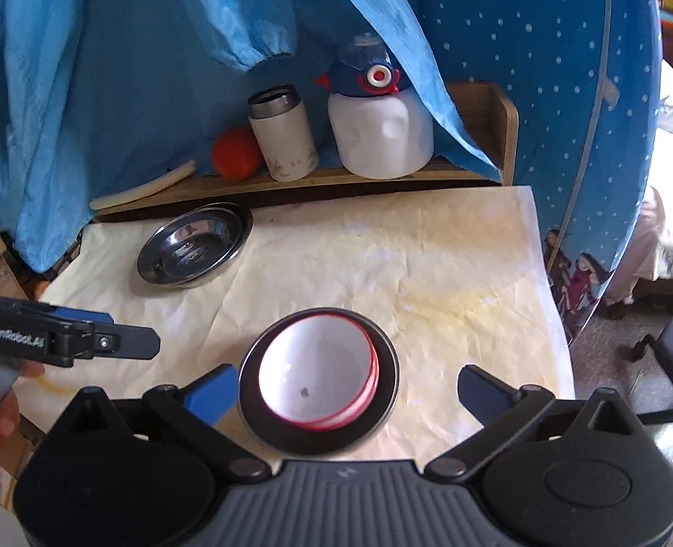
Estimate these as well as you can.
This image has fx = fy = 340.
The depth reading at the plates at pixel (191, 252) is forty-four centimetres.
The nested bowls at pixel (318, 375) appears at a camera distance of twenty-five centimetres.
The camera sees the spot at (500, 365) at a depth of twenty-five centimetres.
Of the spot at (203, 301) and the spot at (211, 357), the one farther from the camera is the spot at (203, 301).
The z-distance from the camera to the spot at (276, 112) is thirty-three centimetres.
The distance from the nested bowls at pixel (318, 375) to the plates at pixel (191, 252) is twenty-nine centimetres.
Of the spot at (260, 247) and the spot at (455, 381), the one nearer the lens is the spot at (455, 381).
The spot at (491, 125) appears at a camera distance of thirty-seven centimetres.
